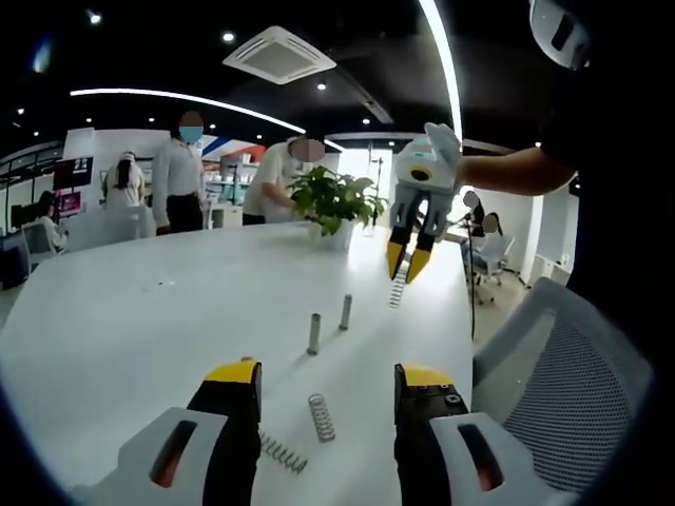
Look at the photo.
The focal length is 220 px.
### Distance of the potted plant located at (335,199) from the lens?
about 0.811 metres

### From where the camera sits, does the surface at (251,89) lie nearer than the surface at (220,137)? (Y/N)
Y

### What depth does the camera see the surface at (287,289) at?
about 0.470 metres

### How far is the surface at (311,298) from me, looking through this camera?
about 0.440 metres

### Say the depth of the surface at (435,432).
about 0.048 metres

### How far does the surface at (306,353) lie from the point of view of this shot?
about 0.277 metres

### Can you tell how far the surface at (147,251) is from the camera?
about 0.588 metres

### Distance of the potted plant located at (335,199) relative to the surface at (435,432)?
about 0.815 metres

